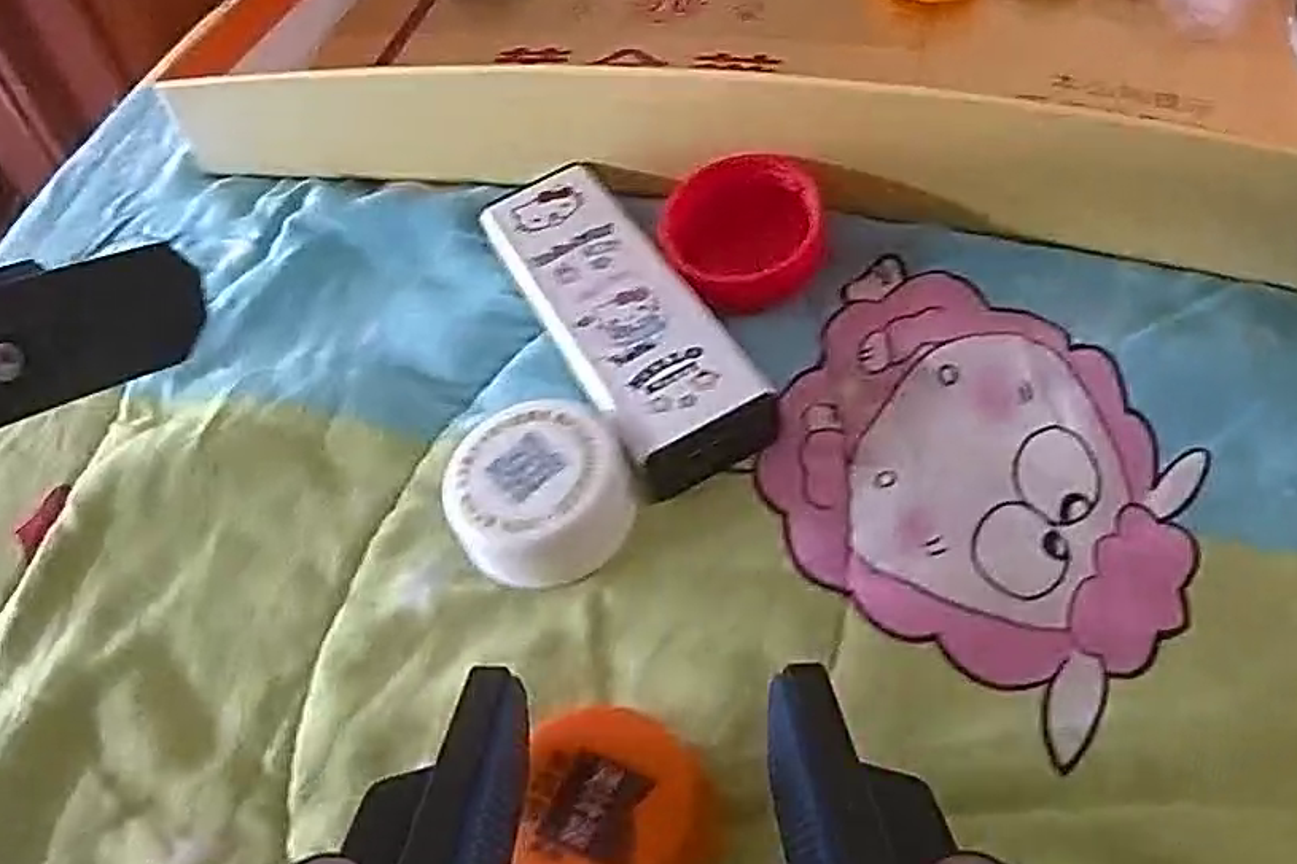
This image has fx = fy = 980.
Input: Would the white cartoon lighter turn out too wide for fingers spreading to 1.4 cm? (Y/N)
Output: Y
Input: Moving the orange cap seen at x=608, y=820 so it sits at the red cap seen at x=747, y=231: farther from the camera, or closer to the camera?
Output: Farther
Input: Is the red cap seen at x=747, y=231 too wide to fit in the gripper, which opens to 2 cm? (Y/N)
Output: Y
